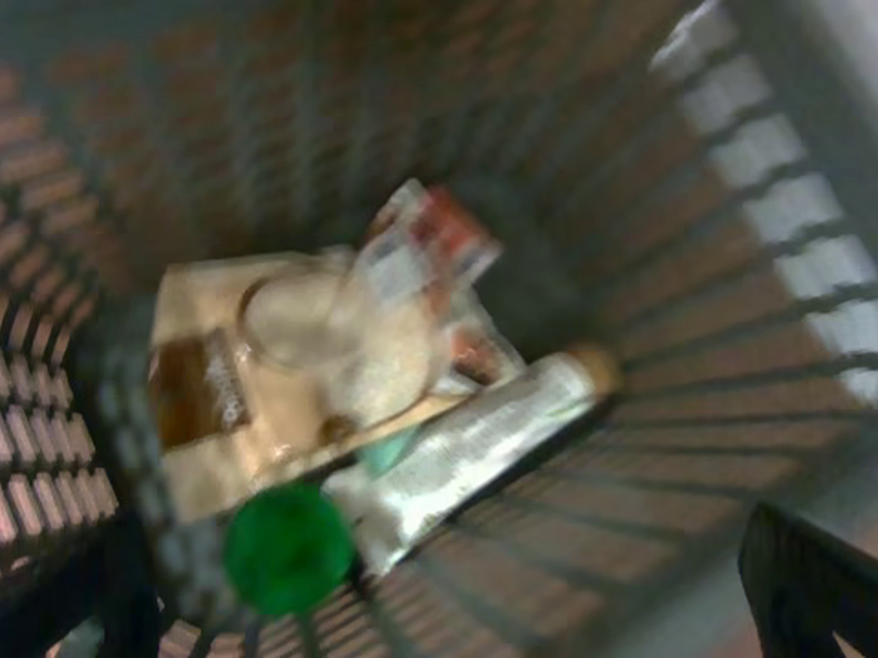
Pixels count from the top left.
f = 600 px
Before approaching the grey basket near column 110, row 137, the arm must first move 15.0cm to the left and 3.4cm up.
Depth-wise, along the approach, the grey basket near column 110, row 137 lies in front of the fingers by 19.9cm.
